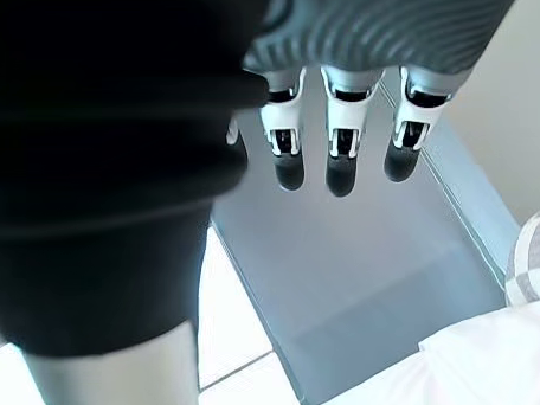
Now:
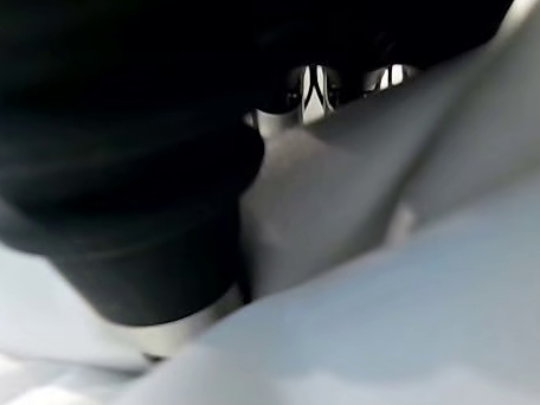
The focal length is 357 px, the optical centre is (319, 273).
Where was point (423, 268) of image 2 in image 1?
out of view
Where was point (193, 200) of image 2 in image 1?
moved
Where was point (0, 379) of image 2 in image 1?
out of view
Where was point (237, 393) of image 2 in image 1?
out of view
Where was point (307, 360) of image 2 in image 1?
out of view
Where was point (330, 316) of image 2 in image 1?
out of view
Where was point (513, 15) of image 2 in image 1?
out of view
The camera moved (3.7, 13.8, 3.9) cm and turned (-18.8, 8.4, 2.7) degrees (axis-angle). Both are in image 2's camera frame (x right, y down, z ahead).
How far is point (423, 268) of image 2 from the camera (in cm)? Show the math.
Match in image 1: out of view, so can't triangulate
Depth ≈ 9.0 cm
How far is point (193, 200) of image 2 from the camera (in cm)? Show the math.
Match in image 1: it moved, so can't triangulate
Depth ≈ 7.3 cm
